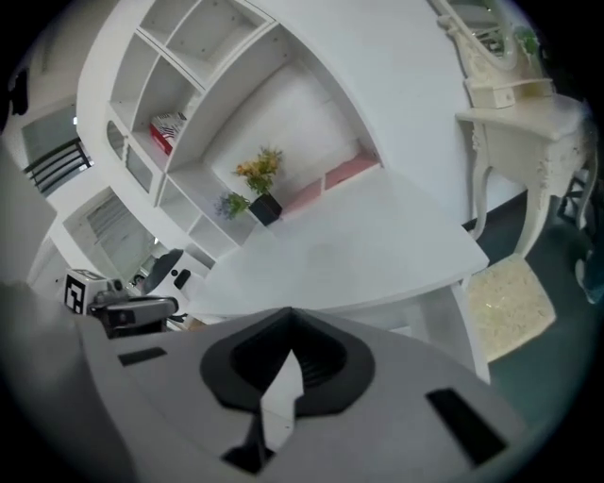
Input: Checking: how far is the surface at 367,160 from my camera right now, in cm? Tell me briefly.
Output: Seen from the camera, the surface at 367,160 lies at a depth of 42.4 cm.
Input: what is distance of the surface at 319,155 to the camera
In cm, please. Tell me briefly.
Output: The surface at 319,155 sits 57.4 cm from the camera.
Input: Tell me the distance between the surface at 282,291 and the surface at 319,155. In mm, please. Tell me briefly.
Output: Straight-line distance, the surface at 282,291 to the surface at 319,155: 582 mm.
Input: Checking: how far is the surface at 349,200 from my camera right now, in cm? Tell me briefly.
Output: From the lens, the surface at 349,200 is about 35.5 cm away.
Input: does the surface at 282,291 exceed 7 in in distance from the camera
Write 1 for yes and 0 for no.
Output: 1
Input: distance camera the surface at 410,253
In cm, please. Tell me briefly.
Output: The camera is separated from the surface at 410,253 by 16.3 cm.
